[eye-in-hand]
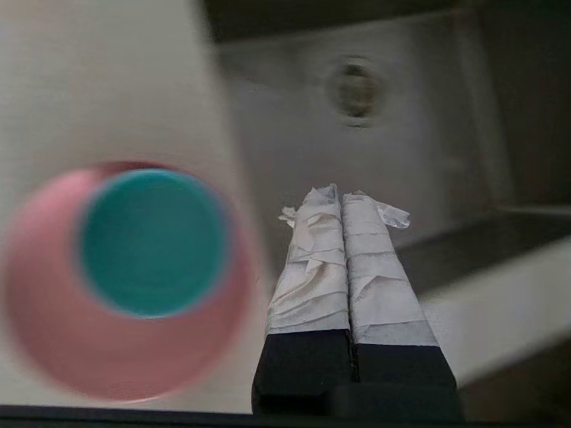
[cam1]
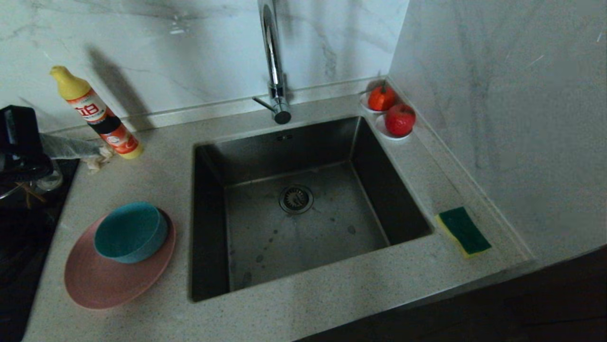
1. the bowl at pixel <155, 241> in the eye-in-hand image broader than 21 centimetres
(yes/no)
No.
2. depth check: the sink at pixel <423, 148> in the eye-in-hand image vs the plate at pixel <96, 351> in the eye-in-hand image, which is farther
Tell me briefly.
the sink
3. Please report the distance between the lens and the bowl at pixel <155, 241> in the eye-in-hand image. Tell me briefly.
About 31.3 centimetres from the camera.
